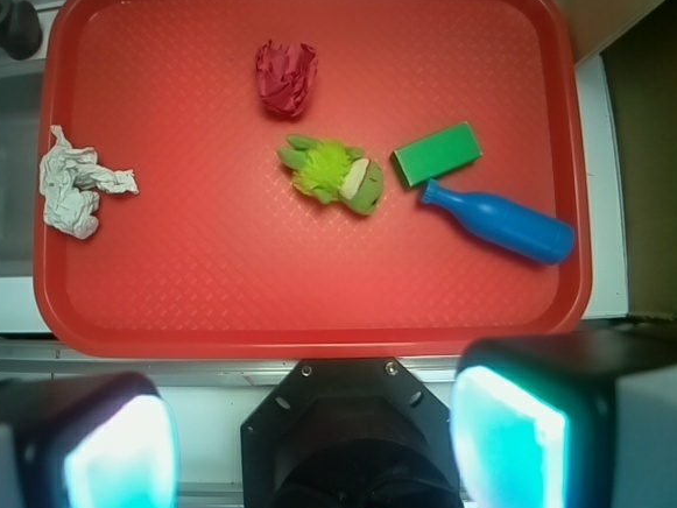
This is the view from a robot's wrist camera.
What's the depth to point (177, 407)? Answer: roughly 27.8 centimetres
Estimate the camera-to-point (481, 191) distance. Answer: roughly 30.1 centimetres
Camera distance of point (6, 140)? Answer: roughly 28.5 centimetres
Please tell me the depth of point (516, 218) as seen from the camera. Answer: roughly 27.0 centimetres
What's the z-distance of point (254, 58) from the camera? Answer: roughly 29.8 centimetres
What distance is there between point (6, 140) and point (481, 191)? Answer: roughly 38.8 centimetres
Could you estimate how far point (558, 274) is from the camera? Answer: roughly 29.9 centimetres
